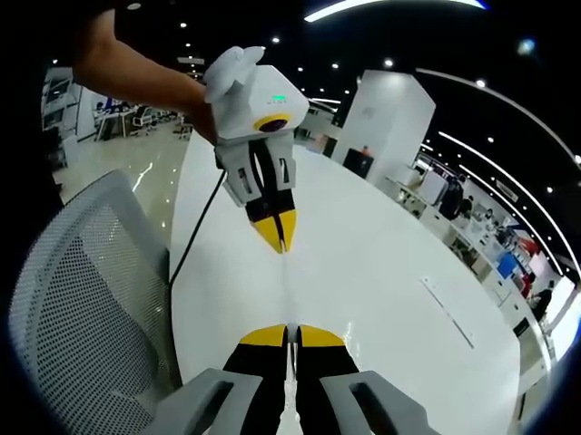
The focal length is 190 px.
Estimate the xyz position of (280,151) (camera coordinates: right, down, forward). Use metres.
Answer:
(-0.012, -0.083, 0.191)

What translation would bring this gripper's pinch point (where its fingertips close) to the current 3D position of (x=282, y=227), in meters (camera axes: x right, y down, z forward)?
(-0.020, -0.058, 0.079)

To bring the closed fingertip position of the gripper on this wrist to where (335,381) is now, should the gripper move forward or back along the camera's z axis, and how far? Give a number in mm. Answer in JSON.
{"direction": "back", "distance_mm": 78}

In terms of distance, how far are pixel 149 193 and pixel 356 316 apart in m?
2.323

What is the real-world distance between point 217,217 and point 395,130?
2606mm

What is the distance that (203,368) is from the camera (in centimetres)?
15.6

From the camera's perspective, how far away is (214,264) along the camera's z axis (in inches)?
11.50

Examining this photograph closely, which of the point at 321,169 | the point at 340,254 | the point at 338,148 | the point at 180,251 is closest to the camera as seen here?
the point at 180,251

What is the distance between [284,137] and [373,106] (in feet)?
9.588

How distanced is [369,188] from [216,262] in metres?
1.123

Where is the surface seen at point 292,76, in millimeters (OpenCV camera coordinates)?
(50, -4450, 4214)

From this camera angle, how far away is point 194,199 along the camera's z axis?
0.422 metres

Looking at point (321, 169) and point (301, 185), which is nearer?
point (301, 185)

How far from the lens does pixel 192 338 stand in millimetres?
182

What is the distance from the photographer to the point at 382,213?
82.1 centimetres

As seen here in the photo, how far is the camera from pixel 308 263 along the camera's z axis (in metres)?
0.371

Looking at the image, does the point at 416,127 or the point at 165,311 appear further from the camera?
the point at 416,127

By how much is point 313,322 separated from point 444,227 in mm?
2200

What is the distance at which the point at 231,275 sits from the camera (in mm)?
285

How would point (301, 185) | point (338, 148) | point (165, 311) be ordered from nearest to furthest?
point (165, 311) < point (301, 185) < point (338, 148)

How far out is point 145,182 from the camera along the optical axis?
73.23 inches

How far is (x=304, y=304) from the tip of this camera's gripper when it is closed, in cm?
17.0

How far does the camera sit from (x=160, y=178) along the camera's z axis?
202.4cm

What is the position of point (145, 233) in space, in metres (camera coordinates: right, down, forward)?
(-0.229, 0.006, 0.238)

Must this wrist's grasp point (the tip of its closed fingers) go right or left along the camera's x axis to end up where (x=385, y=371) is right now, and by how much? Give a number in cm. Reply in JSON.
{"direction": "right", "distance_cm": 13.4}

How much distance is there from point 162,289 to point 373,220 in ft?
2.309

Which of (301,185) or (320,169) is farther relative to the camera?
(320,169)
